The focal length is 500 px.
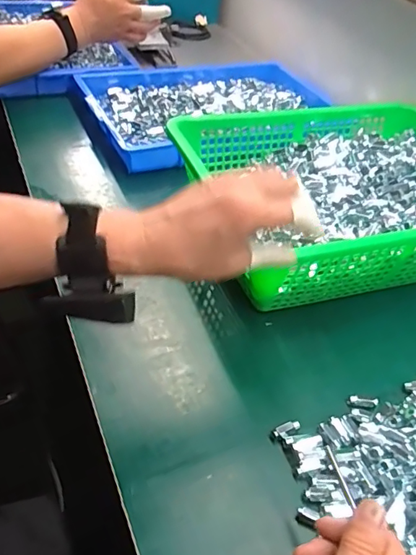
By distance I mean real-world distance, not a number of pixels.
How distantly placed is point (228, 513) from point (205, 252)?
0.21 m

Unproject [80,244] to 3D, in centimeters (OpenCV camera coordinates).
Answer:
(-9.3, -2.3, 37.2)

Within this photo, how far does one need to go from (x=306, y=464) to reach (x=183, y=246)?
0.21 metres

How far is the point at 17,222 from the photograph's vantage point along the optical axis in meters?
0.36

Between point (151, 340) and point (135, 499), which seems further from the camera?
point (151, 340)

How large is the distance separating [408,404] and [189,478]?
22.5cm

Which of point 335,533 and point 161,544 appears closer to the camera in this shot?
point 335,533

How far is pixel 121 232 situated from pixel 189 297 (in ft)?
0.71

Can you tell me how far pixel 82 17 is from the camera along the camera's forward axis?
0.95 m

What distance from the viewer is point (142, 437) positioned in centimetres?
43.7

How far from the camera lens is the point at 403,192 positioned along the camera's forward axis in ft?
2.06

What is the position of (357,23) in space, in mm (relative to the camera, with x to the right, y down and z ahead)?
(254, -423, 893)

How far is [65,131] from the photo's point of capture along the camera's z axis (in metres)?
0.96

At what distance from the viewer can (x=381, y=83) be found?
912 millimetres

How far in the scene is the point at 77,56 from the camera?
1.00 metres

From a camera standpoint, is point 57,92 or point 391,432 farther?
point 57,92

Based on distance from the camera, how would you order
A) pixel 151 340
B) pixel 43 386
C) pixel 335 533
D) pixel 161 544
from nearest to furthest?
pixel 335 533 → pixel 161 544 → pixel 151 340 → pixel 43 386

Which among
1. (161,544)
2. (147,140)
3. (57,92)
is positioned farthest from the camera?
(57,92)

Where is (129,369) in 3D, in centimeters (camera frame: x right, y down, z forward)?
(-7.9, 9.3, 49.0)

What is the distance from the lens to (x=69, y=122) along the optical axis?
965 millimetres

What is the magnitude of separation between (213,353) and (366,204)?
268 mm

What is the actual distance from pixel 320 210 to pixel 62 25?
0.62m

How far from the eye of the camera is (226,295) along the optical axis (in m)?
0.59
